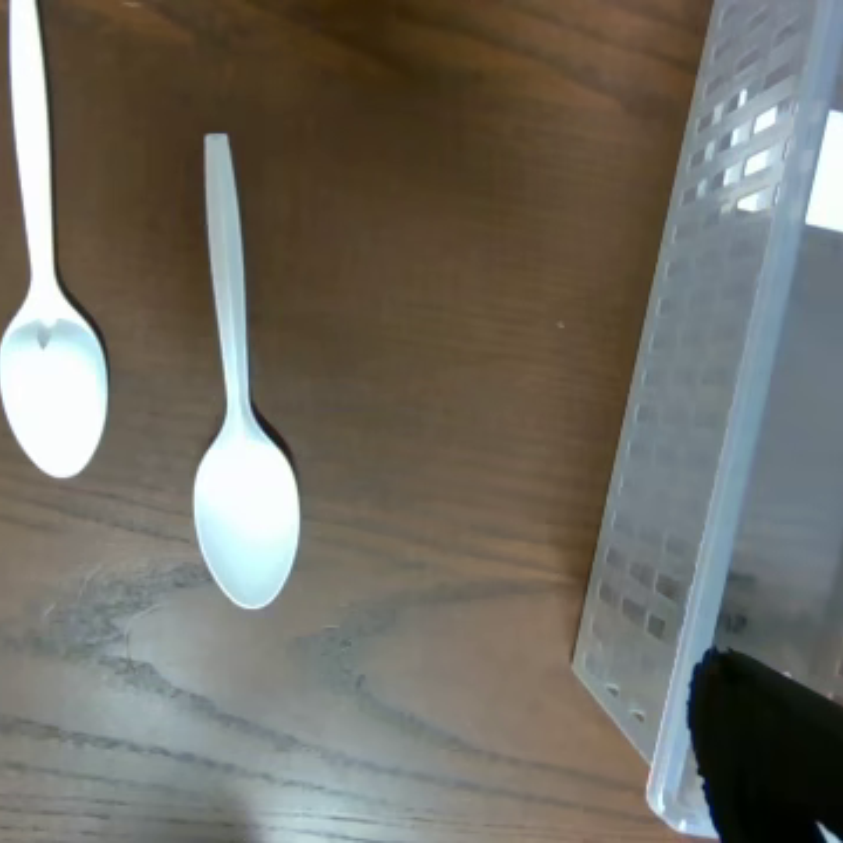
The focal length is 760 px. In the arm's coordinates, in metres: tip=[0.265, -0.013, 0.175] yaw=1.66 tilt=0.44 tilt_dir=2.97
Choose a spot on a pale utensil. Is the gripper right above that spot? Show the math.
Pale utensil: pixel (244, 476)
Where the gripper would land: (266, 498)
Gap right in the picture ≈ -0.007 m
Gap up in the picture ≈ 0.008 m
Picture right, in the arm's axes = (cos(yaw), sin(yaw)) = (cos(1.66), sin(1.66)) = (-0.089, 0.996)
Picture up, in the arm's axes = (-sin(yaw), cos(yaw)) = (-0.996, -0.089)
Move = gap right × picture right + gap up × picture up = -0.007 × (-0.089, 0.996) + 0.008 × (-0.996, -0.089) = (-0.007, -0.008) m
Target = tip + move = (0.265, -0.013) + (-0.007, -0.008) = (0.258, -0.021) m
Distance to move = √((-0.007)² + (-0.008)²) = 0.011 m
Lined up (within 0.02 m)? 0.011 < 0.02, so yes
